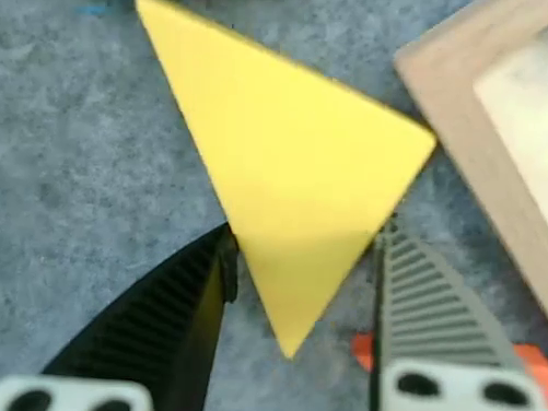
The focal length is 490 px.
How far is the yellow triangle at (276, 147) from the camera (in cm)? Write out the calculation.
Actual size ≈ 4.1 cm
Edge pixels: (209, 176), (381, 103)
Apparent size = √((381 - 209)² + (176 - 103)²) = 187 px
Depth = focal length × actual size / apparent size = 490 × 4.1 / 187 = 10.7 cm
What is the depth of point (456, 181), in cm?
11.4
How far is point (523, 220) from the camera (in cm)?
10.8
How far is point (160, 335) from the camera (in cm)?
9.0
